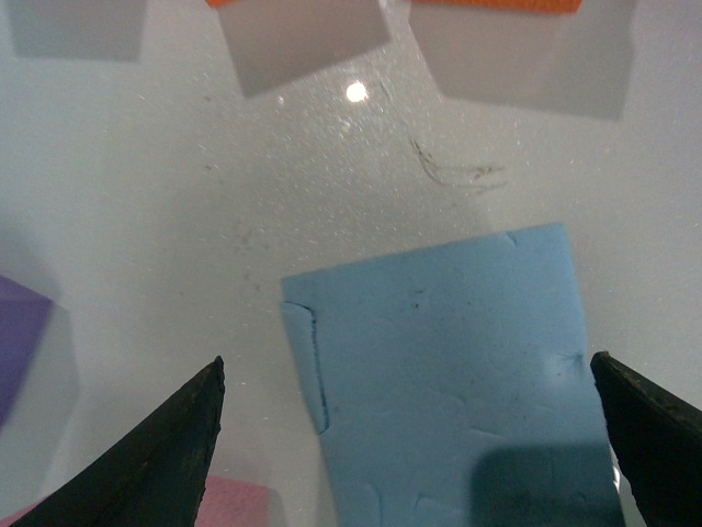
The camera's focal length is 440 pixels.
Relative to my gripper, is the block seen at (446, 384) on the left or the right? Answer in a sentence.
For alignment with the block seen at (446, 384), the direction of travel is right.
